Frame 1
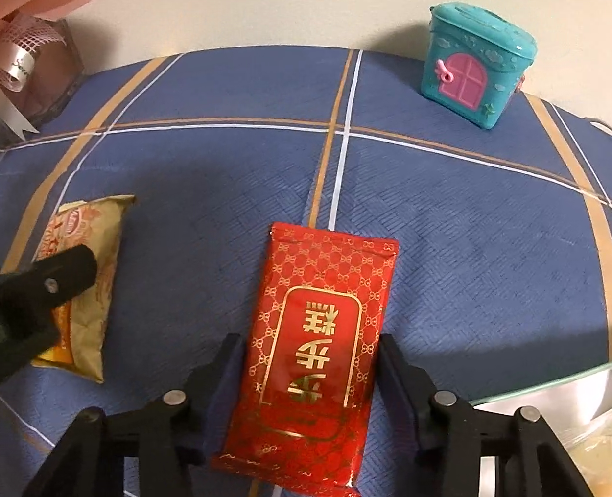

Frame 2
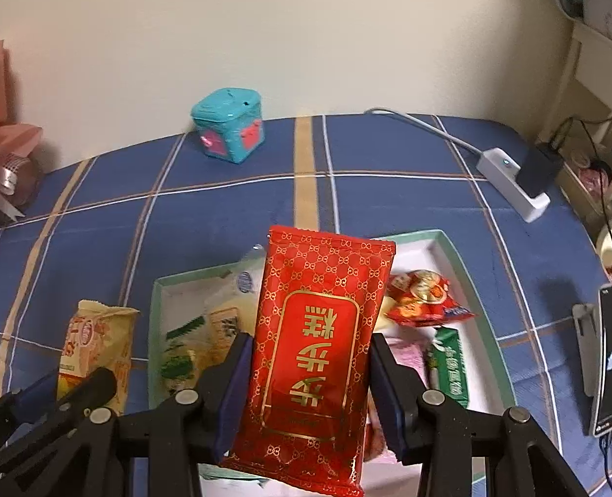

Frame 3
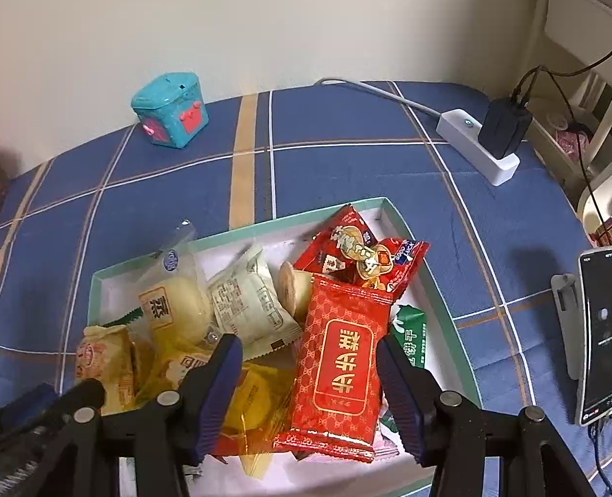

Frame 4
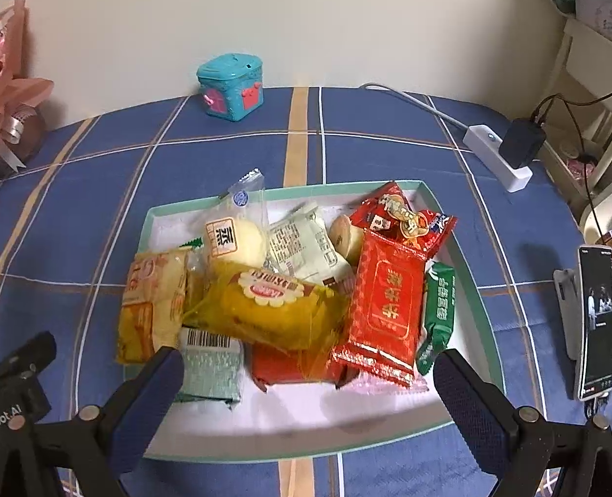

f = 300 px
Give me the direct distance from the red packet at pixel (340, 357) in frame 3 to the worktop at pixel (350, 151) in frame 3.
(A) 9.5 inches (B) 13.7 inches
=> A
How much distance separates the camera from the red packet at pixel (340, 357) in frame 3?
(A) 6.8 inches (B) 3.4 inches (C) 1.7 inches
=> A
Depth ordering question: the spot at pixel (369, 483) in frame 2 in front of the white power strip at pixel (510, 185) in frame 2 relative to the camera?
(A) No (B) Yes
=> B
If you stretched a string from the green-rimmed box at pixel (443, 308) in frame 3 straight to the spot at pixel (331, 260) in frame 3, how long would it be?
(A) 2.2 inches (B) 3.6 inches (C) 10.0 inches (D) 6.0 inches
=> B
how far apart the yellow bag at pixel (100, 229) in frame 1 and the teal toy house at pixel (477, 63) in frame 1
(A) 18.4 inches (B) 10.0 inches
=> B
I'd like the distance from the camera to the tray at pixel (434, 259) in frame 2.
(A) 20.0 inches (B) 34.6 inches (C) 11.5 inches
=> C
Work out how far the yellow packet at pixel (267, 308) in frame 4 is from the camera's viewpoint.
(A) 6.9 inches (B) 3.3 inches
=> A
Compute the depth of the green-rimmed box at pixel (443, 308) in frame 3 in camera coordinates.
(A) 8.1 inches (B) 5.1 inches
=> A
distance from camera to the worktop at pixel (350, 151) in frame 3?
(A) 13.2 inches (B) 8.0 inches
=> A
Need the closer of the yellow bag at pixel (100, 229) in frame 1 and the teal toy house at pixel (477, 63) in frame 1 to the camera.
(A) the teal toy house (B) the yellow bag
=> B
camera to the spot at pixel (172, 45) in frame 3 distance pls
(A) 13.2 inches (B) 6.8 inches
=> A
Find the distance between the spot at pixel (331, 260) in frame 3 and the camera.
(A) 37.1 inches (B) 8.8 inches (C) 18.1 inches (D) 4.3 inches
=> B
